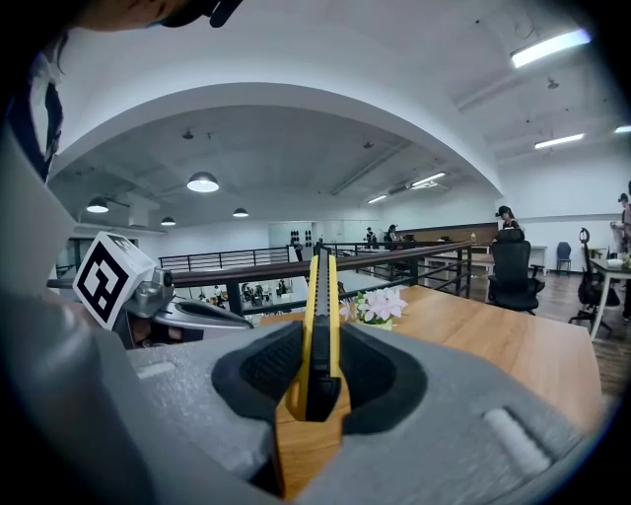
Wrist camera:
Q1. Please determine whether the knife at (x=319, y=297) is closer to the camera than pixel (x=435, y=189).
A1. yes

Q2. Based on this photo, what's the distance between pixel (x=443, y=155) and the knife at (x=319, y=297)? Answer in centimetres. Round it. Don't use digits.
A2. two hundred forty-four centimetres

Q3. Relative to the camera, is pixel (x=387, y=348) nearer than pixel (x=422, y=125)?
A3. yes

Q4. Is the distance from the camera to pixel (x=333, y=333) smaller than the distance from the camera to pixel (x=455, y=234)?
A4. yes

